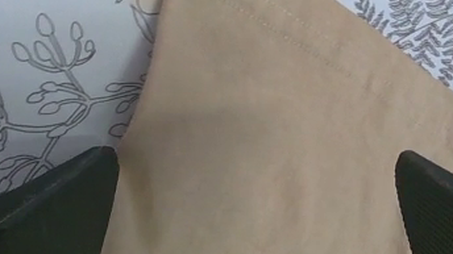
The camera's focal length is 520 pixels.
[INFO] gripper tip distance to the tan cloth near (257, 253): 6.7 cm
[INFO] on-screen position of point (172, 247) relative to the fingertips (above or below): below
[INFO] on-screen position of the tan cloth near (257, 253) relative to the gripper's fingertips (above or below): below
